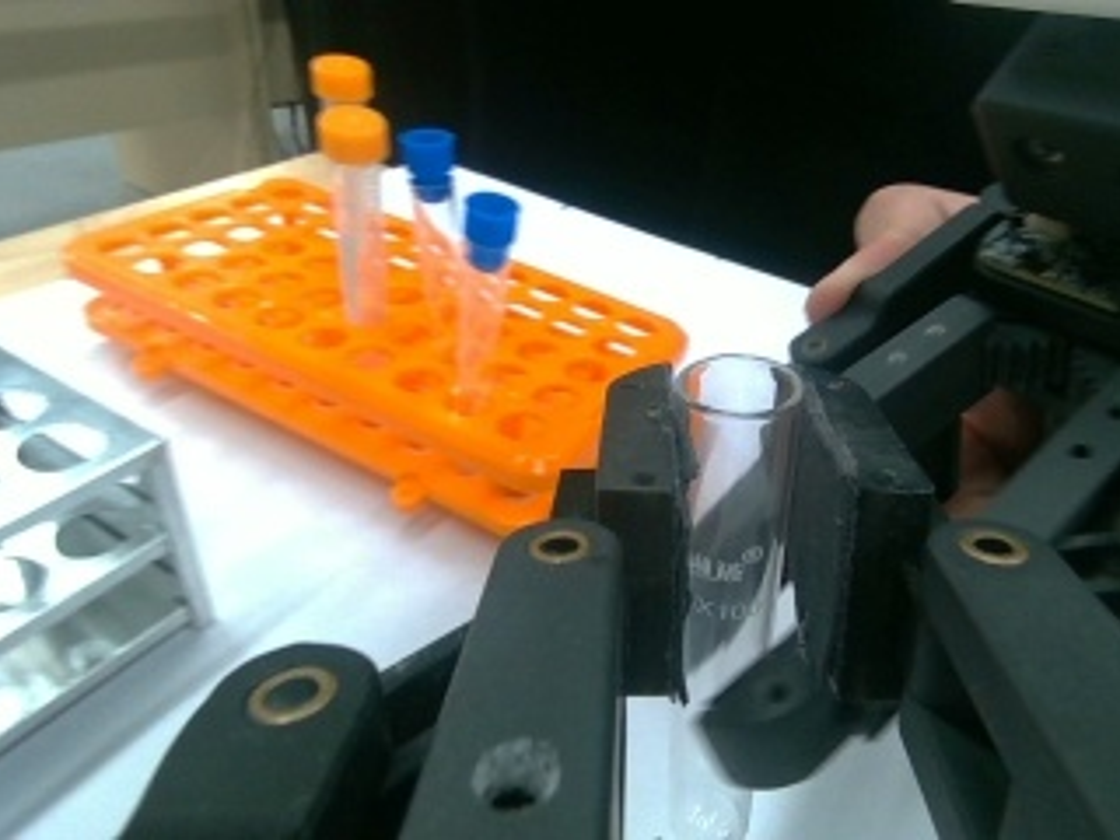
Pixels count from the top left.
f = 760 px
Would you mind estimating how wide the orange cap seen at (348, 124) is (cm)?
2

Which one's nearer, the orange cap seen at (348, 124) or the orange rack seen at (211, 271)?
orange cap

